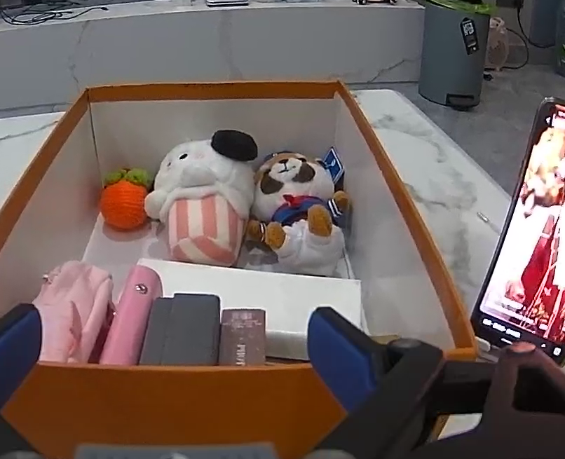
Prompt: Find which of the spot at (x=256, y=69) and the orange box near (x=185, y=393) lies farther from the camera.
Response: The spot at (x=256, y=69).

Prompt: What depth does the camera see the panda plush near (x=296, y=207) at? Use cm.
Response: About 38.1 cm.

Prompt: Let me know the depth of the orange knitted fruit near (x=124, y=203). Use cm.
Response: About 40.4 cm.

